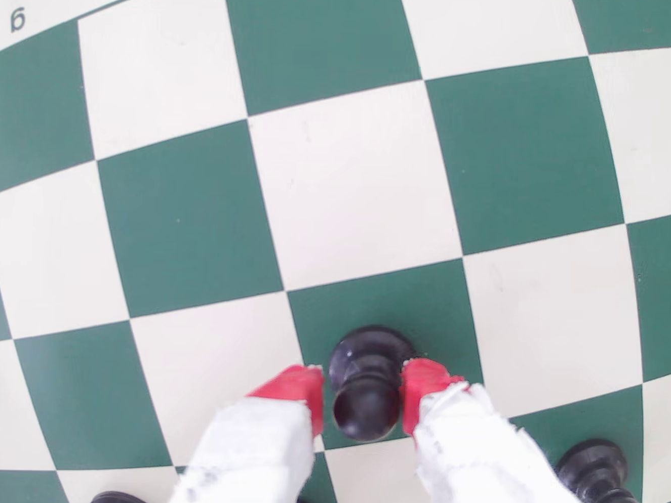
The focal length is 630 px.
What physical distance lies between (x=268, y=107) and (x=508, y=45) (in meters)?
0.052

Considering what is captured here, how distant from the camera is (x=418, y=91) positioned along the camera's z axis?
0.124 m

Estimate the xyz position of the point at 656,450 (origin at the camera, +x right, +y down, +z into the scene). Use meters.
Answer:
(0.079, 0.049, 0.128)

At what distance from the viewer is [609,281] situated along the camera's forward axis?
0.125m

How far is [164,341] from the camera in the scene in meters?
0.135

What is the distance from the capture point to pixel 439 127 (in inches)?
4.91

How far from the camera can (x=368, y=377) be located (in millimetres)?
109

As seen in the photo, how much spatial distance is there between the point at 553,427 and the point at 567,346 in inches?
0.76

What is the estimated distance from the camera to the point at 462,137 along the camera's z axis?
0.408ft

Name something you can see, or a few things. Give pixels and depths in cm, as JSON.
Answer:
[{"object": "black pawn", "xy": [365, 385], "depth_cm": 10.7}]

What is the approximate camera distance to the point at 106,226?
0.134 meters

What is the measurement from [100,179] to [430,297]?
78mm

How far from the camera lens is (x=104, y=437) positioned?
0.140 metres

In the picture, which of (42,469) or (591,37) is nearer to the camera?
(591,37)

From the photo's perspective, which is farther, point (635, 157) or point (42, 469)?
point (42, 469)

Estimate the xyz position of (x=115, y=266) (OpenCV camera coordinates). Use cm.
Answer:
(-5.0, 0.3, 13.4)
